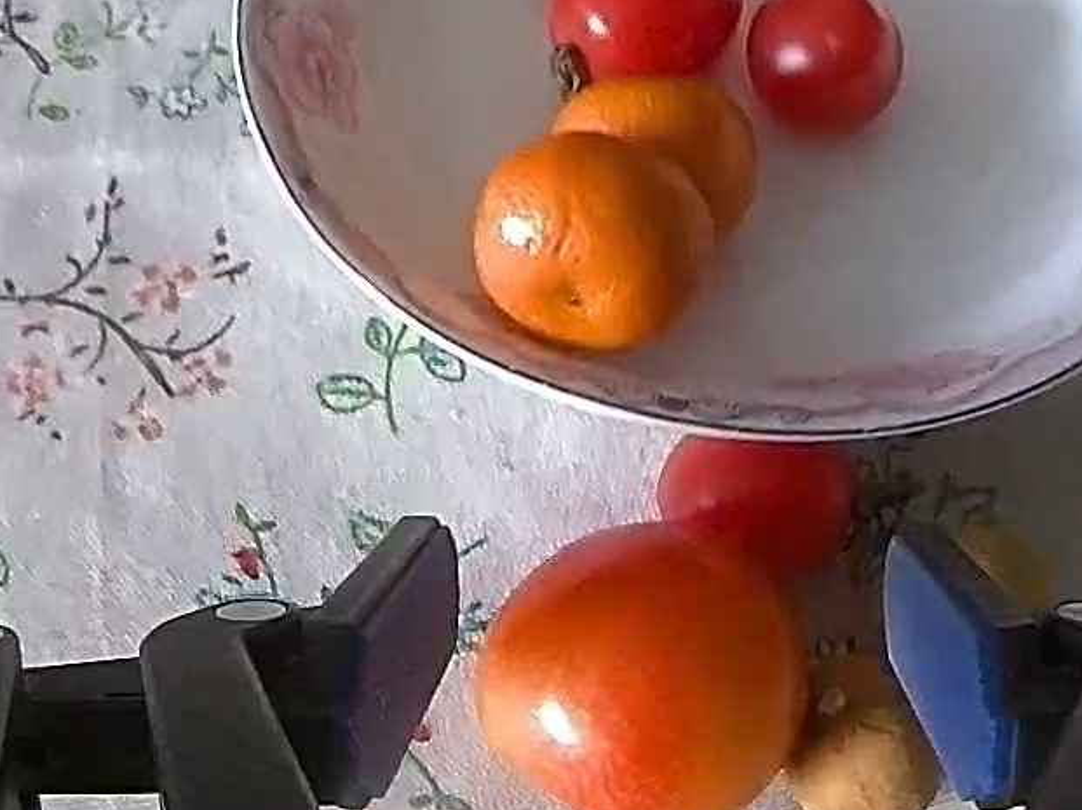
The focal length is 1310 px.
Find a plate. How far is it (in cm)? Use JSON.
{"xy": [1034, 297], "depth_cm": 20.5}
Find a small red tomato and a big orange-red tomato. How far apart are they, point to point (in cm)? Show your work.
Small red tomato: at (758, 500), depth ~ 18.3 cm
Big orange-red tomato: at (642, 680), depth ~ 14.9 cm
Offset in the image plane ~ 2.2 cm
Depth offset = 18.3 - 14.9 = 3.4 cm
Straight-line distance = sqrt(offset in the image plane**2 + depth offset**2) = sqrt(2.2**2 + 3.4**2) = 4.0 cm
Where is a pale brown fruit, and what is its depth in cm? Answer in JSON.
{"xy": [868, 767], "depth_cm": 16.2}
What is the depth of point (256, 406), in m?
0.206
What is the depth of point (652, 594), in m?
0.155
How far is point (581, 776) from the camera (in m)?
0.148
